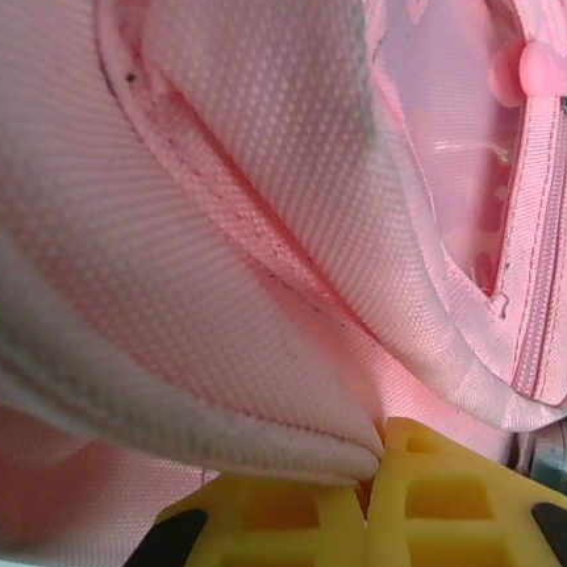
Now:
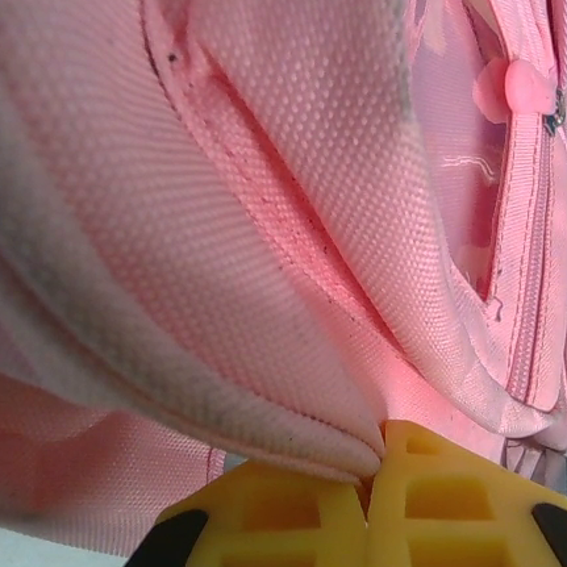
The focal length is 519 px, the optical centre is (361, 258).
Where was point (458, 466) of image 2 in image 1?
on the gripper
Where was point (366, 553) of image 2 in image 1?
on the gripper
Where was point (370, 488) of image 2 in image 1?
on the gripper
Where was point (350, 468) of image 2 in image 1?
on the gripper
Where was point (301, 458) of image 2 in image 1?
on the gripper
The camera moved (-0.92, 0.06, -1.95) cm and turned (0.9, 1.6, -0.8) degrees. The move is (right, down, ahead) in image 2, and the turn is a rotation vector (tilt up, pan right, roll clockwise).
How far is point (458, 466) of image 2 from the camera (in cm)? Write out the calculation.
Same point in image 1: it moves with the camera, so can't triangulate
Depth by eye ≈ 7.4 cm
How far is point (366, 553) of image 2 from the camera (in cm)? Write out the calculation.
Same point in image 1: it moves with the camera, so can't triangulate
Depth by eye ≈ 5.6 cm
